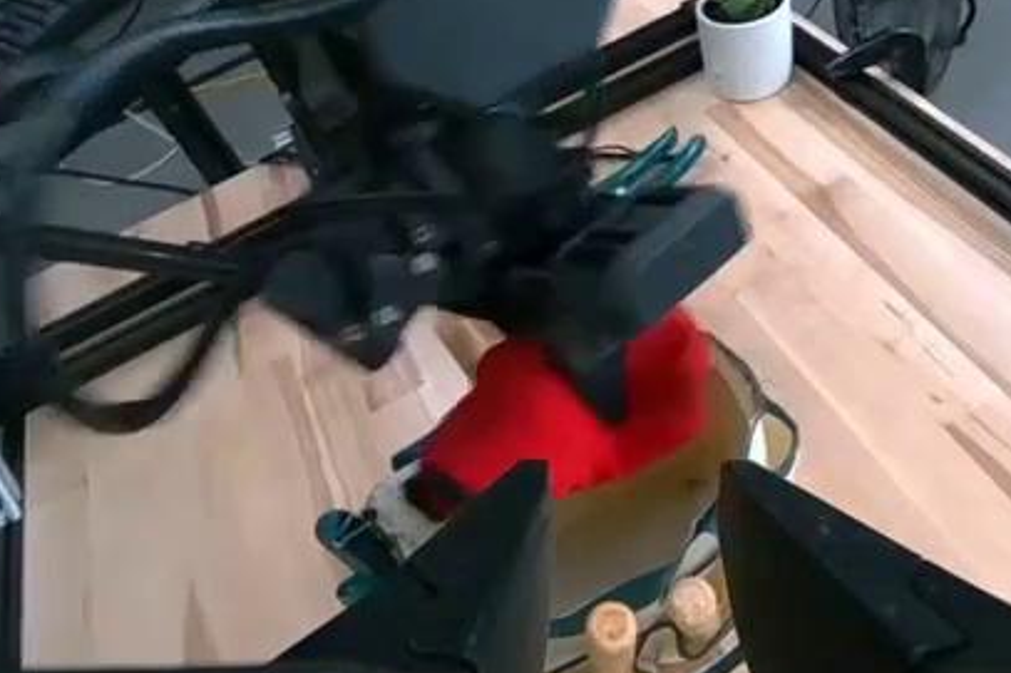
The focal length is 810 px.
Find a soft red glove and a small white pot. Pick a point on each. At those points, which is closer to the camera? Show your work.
Soft red glove: pixel (520, 420), depth ~ 29.3 cm
Small white pot: pixel (746, 50), depth ~ 65.4 cm
Compare the depths: 29.3 < 65.4
Closer to the camera: soft red glove
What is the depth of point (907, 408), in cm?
48.6
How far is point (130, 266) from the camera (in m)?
0.63
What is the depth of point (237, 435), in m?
0.60
